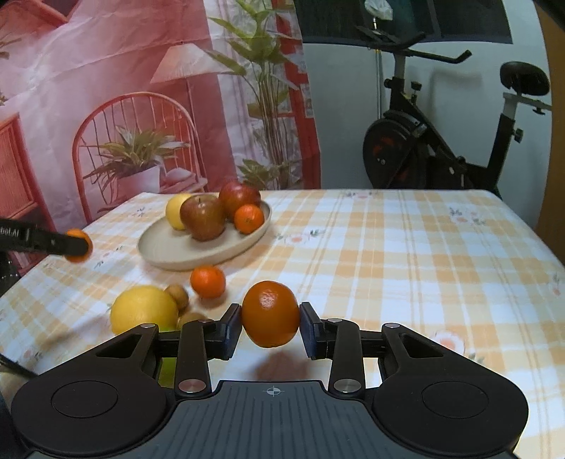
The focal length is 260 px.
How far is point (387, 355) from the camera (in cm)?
7.8
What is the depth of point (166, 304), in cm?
19.9
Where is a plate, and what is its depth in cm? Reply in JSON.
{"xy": [169, 249], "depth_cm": 35.7}
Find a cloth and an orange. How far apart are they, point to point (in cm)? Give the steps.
Cloth: at (450, 265), depth ≈ 22.9 cm
Orange: at (269, 306), depth ≈ 13.1 cm
Gap in the image plane ≈ 18.9 cm
Depth gap = 22.9 - 13.1 = 9.8 cm
Distance = sqrt(gap in the image plane^2 + depth gap^2) = sqrt(18.9^2 + 9.8^2) = 21.3 cm
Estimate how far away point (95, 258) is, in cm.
38.8
